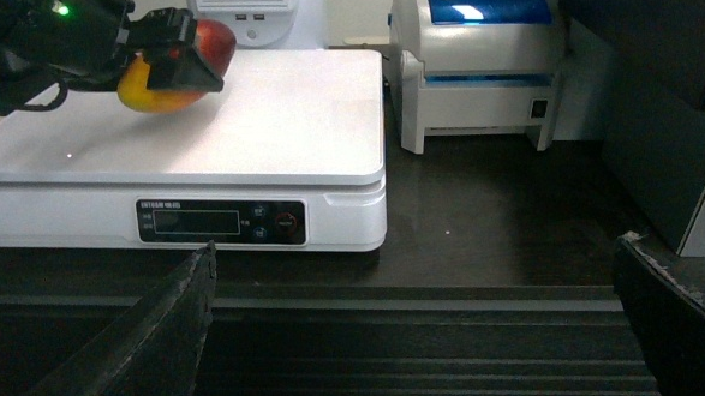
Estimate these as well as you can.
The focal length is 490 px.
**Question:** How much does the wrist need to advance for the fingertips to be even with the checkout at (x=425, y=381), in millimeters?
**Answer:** 193

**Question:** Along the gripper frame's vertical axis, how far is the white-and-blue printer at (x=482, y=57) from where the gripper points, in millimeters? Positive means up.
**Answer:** -97

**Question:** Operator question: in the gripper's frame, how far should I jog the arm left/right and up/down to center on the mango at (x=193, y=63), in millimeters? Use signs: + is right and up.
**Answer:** [-141, -55]

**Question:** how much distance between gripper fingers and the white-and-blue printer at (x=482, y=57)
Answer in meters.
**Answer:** 0.43

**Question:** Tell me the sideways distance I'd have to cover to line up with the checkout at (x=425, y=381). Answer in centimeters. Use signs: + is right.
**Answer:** 4

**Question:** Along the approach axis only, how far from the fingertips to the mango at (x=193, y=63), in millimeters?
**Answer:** 269

